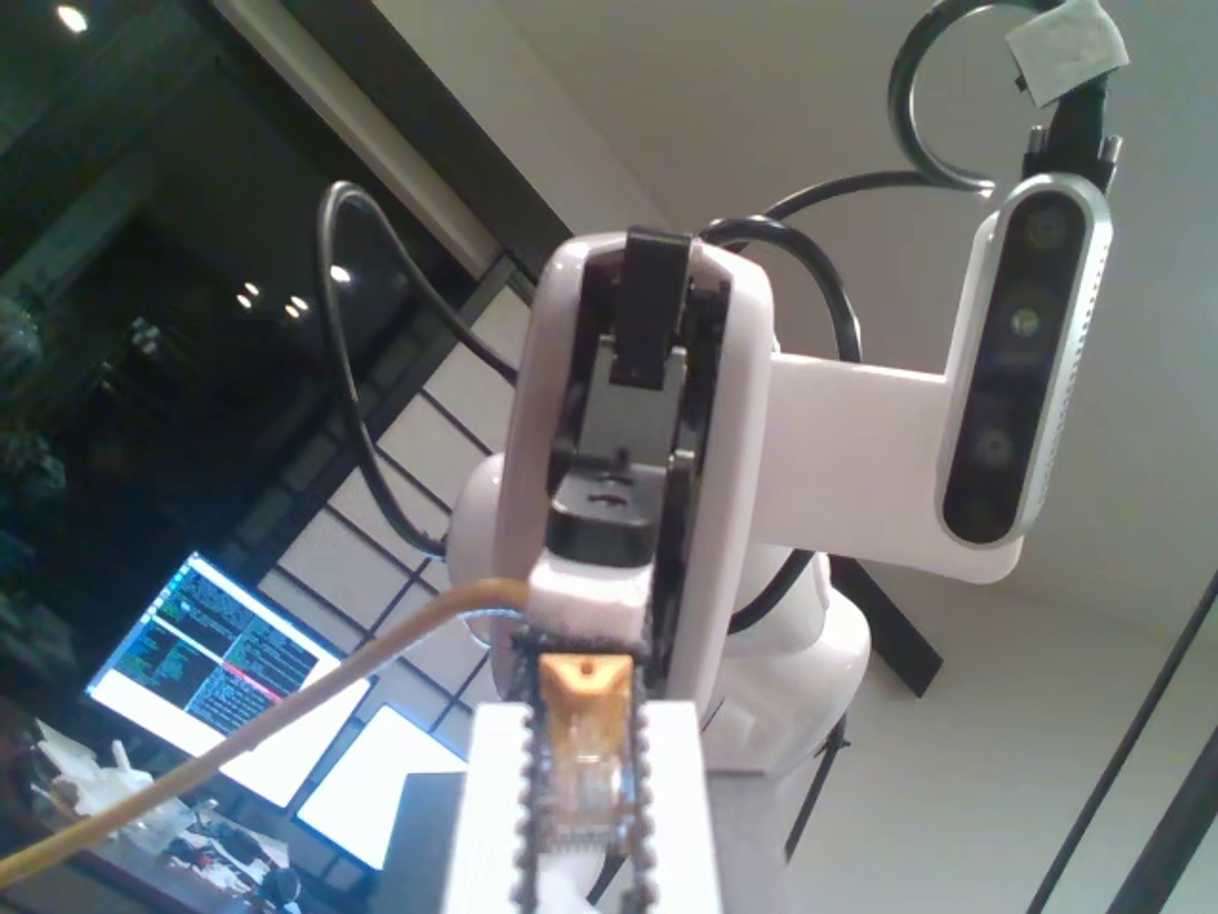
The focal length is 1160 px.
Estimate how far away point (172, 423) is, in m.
2.708
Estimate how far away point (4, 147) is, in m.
2.498
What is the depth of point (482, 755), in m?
0.121
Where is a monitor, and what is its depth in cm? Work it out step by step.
Position in the image: (349, 810)
Opposite edges: (336, 844), (426, 733)
Size in the image = √((426 − 336)² + (844 − 733)²) = 143 px
Real size ≈ 28.1 cm
Distance from the camera = focal length × real size / size in the image = 1160 × 28.1 / 143 = 227.9 cm
